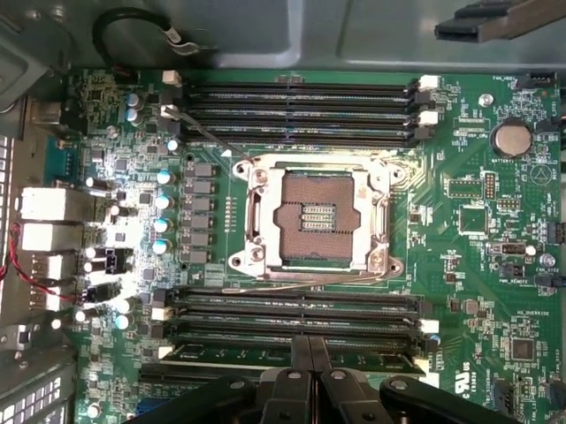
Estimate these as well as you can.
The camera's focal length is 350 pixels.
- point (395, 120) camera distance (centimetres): 20.5
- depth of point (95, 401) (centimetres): 20.9
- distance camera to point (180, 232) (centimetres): 21.2
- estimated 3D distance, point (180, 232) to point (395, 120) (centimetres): 14.5
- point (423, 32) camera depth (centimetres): 17.4
